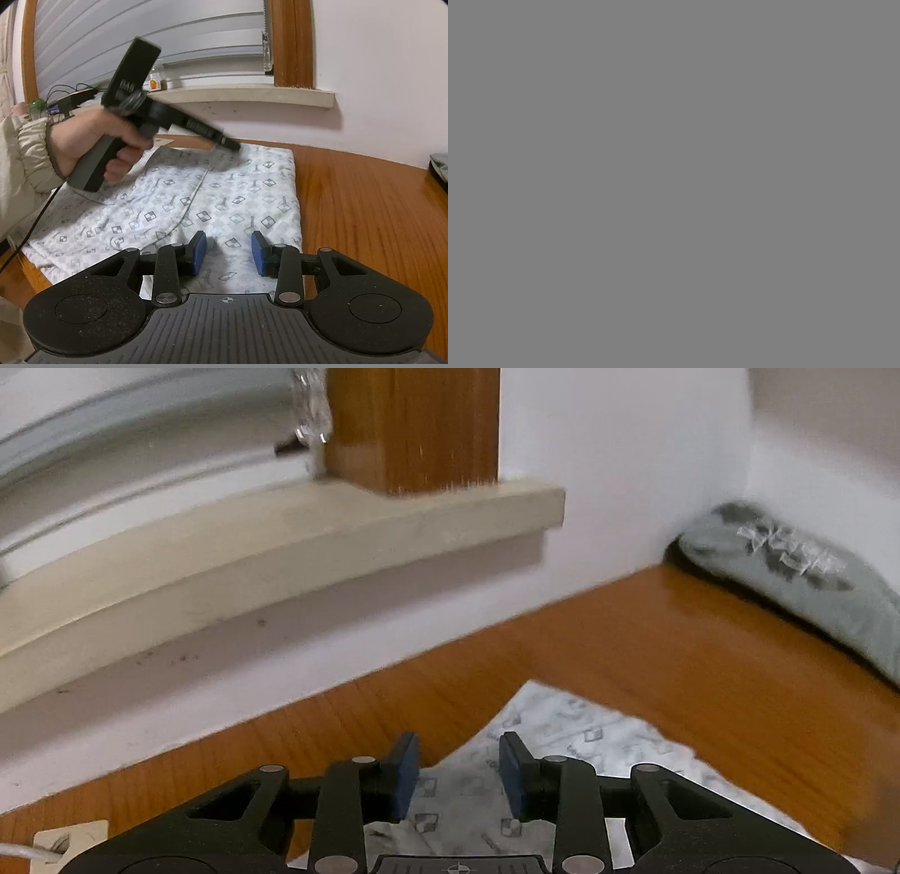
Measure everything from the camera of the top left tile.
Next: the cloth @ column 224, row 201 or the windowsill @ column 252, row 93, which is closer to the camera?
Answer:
The cloth sits closer.
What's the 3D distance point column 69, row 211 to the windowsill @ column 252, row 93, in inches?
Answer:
That's roughly 14.3 in.
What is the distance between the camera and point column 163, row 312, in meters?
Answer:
0.051 m or so.
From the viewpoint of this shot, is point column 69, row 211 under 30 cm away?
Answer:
yes
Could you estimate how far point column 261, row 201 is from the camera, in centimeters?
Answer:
It's roughly 18.8 cm from the lens.
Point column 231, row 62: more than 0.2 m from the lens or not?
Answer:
yes
